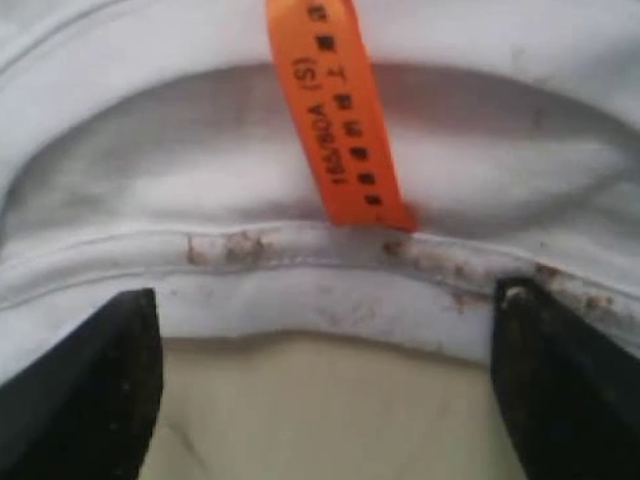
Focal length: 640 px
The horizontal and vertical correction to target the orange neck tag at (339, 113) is 0 cm right and 4 cm up.
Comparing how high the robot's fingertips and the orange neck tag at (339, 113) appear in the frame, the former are lower.
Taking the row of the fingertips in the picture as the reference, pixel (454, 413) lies below it.
